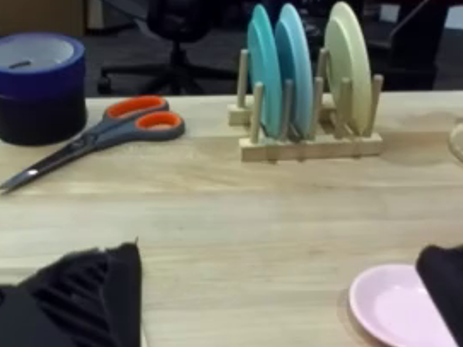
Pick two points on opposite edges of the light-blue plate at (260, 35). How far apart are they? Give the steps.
Physical size ≈ 11.1 cm
Opposite edges: (256, 6), (273, 138)
Apparent size = √((273 − 256)² + (138 − 6)²) = 133 px
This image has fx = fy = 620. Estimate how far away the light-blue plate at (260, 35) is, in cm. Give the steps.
Depth = focal length × physical size / apparent size = 620 × 11.1 / 133 = 51.7 cm
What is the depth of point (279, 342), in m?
0.384
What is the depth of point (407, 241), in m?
0.461
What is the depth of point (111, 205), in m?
0.502
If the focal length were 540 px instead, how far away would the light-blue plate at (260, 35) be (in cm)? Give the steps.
Depth = focal length × physical size / apparent size = 540 × 11.1 / 133 = 45.1 cm
